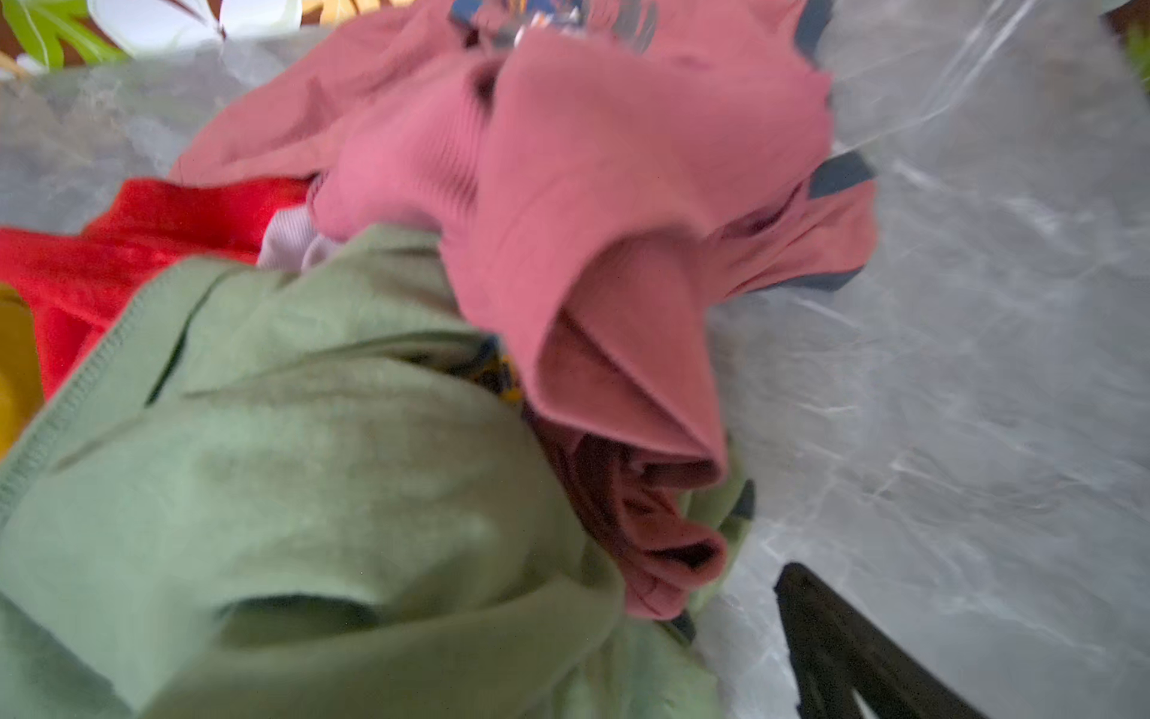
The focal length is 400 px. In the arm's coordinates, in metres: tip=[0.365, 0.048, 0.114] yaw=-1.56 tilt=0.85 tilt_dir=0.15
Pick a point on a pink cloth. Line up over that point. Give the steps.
Pink cloth: pixel (604, 173)
Where the gripper would land: (570, 588)
Offset right in the image: about 0.015 m
Offset up in the image: about 0.063 m
Image right, in the arm's axes = (cos(yaw), sin(yaw)) = (cos(-1.56), sin(-1.56)) = (0.011, -1.000)
Image up, in the arm's axes = (-sin(yaw), cos(yaw)) = (1.000, 0.011)
Move = offset right * image right + offset up * image up = 0.015 * (0.011, -1.000) + 0.063 * (1.000, 0.011) = (0.063, -0.014) m
Target = tip + move = (0.365, 0.048) + (0.063, -0.014) = (0.428, 0.034) m
Length of the move = sqrt(0.063^2 + (-0.014)^2) = 0.065 m
Lined up before moving (within 0.02 m)? 0.065 >= 0.02, so no
